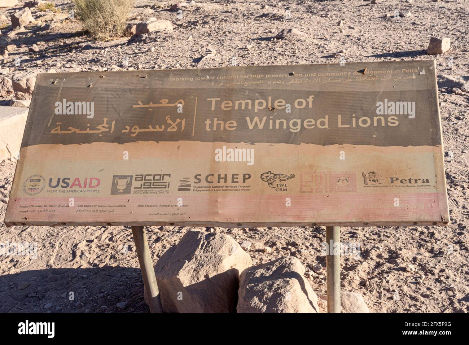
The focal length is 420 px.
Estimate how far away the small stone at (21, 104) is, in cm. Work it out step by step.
Edges: (9, 103), (29, 104)
True size ≈ 33.6 cm
Apparent size = √((29 − 9)² + (104 − 103)²) = 20 px
Depth = focal length × true size ÷ apparent size = 420 × 33.6 ÷ 20 = 705.6 cm
